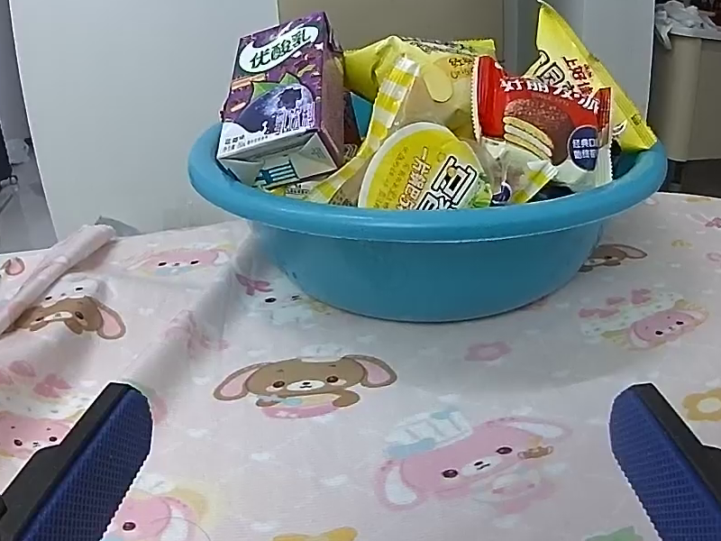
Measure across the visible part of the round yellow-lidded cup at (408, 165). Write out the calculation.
Real size ≈ 5.6 cm
Edge pixels: (369, 165), (479, 165)
Size in the image = 479 − 369 = 110 px
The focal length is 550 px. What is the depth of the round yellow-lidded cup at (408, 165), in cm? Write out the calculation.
Distance from the camera = focal length × real size / size in the image = 550 × 5.6 / 110 = 28.0 cm
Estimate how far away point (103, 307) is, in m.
0.34
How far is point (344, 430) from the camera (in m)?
0.27
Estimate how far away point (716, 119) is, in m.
1.51
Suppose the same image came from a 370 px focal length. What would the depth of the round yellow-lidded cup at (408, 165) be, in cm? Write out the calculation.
Distance from the camera = focal length × real size / size in the image = 370 × 5.6 / 110 = 18.8 cm
